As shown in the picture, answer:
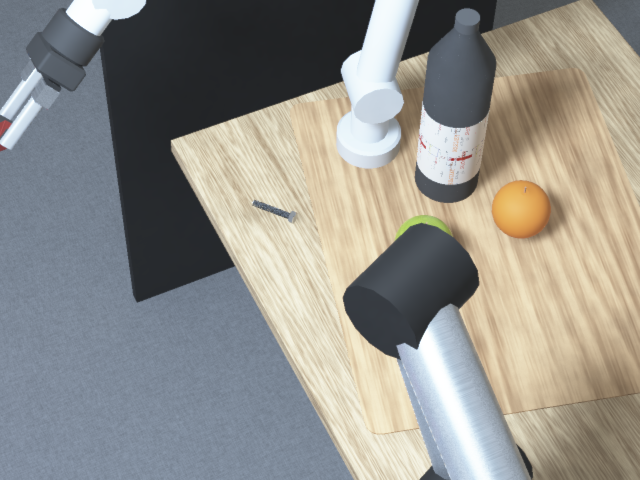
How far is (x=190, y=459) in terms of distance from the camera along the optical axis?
2.663 metres

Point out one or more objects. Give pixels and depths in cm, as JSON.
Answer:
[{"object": "bottle", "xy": [455, 111], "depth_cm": 194.1}]

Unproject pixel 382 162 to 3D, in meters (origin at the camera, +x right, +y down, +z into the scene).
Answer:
(0.087, -0.108, 2.115)

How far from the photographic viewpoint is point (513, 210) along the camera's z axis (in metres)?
2.003

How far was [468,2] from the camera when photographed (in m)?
2.638

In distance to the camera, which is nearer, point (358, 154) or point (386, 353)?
point (386, 353)

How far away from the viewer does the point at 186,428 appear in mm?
2701

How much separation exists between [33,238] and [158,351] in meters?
0.365

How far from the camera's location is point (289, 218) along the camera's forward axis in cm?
205.6

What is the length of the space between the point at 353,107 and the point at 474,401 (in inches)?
26.84

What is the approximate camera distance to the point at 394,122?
213.0 cm

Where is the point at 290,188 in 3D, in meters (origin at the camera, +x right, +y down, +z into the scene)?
(-0.041, -0.071, 2.103)

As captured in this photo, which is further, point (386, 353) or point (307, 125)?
point (307, 125)

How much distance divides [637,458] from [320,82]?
101.1 centimetres

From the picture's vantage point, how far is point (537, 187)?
2023 millimetres

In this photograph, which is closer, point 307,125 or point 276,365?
point 307,125

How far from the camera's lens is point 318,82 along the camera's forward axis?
2617 mm

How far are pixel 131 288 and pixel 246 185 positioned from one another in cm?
83.6
